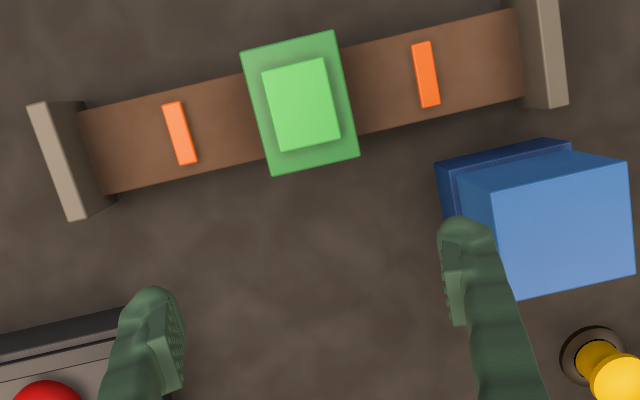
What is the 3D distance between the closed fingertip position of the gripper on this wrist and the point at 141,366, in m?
0.07

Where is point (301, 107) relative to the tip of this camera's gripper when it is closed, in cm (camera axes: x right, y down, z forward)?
(-0.8, -9.2, 13.5)

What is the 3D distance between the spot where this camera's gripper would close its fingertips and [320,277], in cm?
25.6

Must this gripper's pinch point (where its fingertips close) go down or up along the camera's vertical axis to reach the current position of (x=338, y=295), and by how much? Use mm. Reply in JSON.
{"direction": "down", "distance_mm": 60}

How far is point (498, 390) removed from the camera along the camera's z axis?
0.08 metres

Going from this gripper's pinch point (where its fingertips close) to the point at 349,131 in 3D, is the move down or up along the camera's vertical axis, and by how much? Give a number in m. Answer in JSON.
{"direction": "up", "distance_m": 0.078}

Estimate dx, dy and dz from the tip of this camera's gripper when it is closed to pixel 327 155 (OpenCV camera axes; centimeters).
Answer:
(0.9, -6.1, 15.0)

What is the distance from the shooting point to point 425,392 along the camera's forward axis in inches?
17.84

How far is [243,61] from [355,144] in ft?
0.31

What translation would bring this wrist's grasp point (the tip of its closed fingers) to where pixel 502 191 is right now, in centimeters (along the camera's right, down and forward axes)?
(12.1, -3.6, 12.1)

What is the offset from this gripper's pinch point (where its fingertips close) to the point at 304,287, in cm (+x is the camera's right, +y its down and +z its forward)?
(-1.0, 5.2, 25.4)

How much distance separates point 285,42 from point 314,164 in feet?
0.28

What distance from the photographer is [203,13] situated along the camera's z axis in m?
0.37

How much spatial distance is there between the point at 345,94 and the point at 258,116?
0.202 ft

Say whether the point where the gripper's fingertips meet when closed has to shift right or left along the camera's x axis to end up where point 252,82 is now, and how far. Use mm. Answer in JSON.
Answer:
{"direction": "left", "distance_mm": 42}

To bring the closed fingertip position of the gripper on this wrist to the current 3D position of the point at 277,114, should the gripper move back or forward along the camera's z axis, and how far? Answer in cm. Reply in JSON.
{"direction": "forward", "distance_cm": 13.6}

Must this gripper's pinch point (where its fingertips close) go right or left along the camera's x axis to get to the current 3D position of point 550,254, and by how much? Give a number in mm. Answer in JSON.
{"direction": "right", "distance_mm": 157}

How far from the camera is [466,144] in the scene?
0.40m

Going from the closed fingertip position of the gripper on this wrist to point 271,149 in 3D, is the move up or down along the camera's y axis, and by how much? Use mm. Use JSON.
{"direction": "up", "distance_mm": 65}

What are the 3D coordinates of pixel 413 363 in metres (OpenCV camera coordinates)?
(0.091, 0.160, 0.446)
